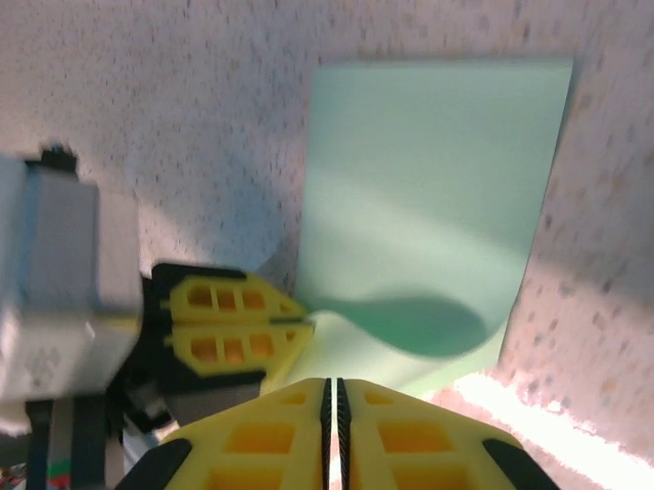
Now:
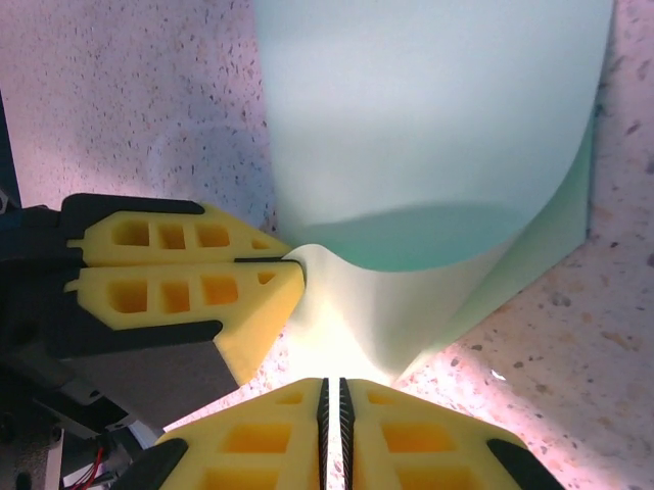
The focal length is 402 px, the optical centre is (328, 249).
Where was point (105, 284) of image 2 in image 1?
[189, 339]
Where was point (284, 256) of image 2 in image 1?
[303, 319]
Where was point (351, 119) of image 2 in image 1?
[366, 244]
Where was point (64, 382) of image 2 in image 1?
[150, 406]
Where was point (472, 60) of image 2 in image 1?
[452, 243]
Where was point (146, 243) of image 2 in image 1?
[210, 304]
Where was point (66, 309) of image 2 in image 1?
[167, 362]
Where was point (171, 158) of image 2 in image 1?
[201, 208]
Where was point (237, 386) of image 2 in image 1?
hidden
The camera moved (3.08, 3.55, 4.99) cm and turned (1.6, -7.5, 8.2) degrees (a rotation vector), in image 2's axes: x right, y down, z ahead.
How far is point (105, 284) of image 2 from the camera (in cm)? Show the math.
Same point in image 1: (189, 339)
Lens distortion: small
Corrected for the turn = (189, 339) rotated by (-1.6, 7.5, -8.2) degrees = (259, 362)
Disparity in x = 259 - 105 = 154 px
Pixels from centre = 259 - 328 = -69 px
Depth = (focal length * move right - pixels from centre * move ahead) / disparity = (402 * 3.08 - (-69) * 4.99) / 154 = (1238.16 - (-344.31)) / 154 = 1582.47 / 154 = 10.3 cm
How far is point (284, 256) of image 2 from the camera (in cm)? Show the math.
Same point in image 1: (303, 319)
Lens distortion: small
Corrected for the turn = (303, 319) rotated by (-1.6, 7.5, -8.2) degrees = (367, 330)
Disparity in x = 367 - 284 = 83 px
Pixels from centre = 367 - 328 = 39 px
Depth = (focal length * move right - pixels from centre * move ahead) / disparity = (402 * 3.08 - 39 * 4.99) / 83 = (1238.16 - 194.61) / 83 = 1043.55 / 83 = 12.6 cm
